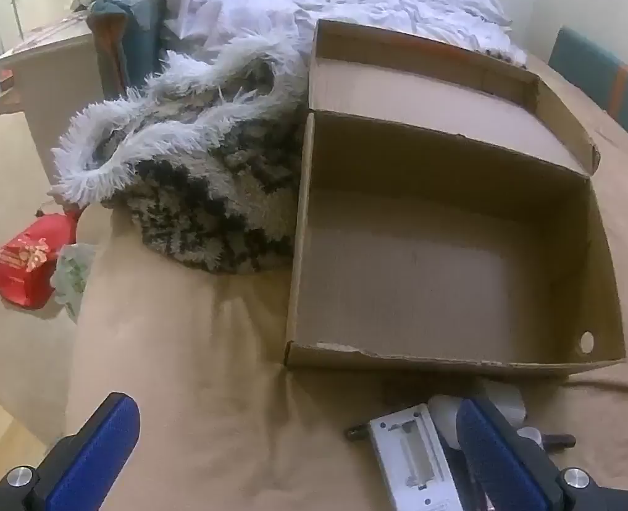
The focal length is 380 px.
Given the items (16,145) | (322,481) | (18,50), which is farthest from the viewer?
(16,145)

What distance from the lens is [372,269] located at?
34.4 cm

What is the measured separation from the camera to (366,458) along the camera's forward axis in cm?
24.6

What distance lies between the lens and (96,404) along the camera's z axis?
0.803 ft

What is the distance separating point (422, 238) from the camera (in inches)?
14.30

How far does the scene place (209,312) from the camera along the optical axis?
316 mm

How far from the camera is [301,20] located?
0.52m

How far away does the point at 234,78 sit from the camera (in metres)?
0.35

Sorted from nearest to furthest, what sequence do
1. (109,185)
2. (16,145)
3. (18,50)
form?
(109,185)
(18,50)
(16,145)

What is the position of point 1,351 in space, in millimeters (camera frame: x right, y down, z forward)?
(-775, 224, 686)

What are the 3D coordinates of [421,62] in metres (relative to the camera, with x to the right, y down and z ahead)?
(0.129, -0.232, 0.402)

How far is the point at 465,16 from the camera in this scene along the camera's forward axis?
1.23 m

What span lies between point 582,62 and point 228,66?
1498 mm

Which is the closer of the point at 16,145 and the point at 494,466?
the point at 494,466

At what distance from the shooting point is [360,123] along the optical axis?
0.952ft

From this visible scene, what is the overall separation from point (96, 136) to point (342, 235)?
296 millimetres

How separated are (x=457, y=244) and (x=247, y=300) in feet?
0.70

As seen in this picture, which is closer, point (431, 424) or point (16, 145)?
point (431, 424)

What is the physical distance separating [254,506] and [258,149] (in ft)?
0.95

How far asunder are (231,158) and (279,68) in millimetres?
98

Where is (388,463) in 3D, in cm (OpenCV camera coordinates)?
(5.3, 14.0, 22.9)

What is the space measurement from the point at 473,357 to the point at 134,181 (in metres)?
0.35

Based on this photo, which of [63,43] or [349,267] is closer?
[349,267]
